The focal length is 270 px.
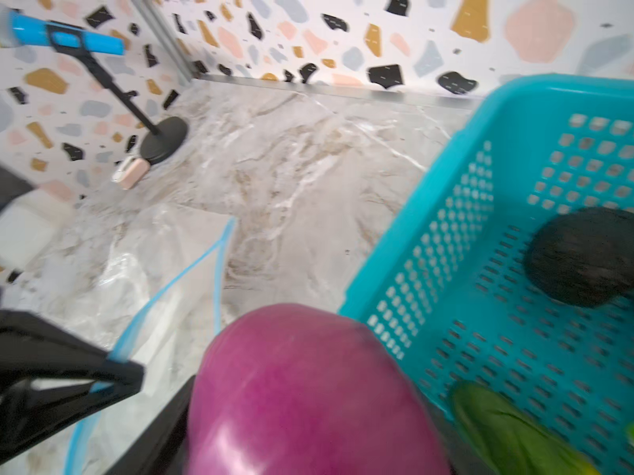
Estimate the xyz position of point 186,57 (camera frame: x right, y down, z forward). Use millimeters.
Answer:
(-327, -424, 642)

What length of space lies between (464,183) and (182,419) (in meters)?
0.210

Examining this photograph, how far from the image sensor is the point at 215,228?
0.375m

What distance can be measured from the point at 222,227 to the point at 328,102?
250 millimetres

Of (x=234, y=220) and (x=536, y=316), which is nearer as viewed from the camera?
(x=536, y=316)

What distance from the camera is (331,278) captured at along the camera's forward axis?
0.290 m

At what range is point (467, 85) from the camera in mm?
362

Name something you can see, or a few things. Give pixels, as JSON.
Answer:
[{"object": "round glossy purple onion", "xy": [306, 391]}]

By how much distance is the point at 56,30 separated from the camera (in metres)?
0.360

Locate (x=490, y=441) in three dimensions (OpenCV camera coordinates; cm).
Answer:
(10.1, 11.2, 16.5)

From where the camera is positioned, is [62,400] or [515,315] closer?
[62,400]

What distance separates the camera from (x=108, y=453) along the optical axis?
27.4cm

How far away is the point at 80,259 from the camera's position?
0.449 meters

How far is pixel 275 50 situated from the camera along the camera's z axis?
484mm

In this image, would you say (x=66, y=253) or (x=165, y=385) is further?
(x=66, y=253)

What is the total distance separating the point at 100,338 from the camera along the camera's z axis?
13.80 inches

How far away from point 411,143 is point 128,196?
505 millimetres

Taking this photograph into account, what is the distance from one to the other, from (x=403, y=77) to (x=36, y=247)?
0.445 meters
